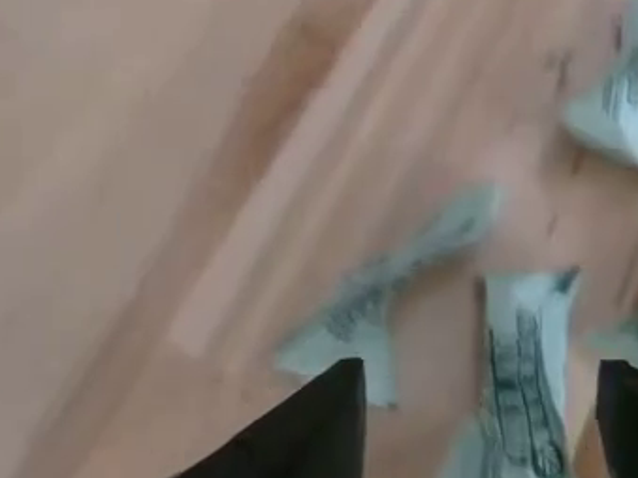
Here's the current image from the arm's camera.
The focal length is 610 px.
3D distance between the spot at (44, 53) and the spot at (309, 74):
63 mm
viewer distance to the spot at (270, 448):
72 mm
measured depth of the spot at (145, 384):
131 mm
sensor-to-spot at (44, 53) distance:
162 mm
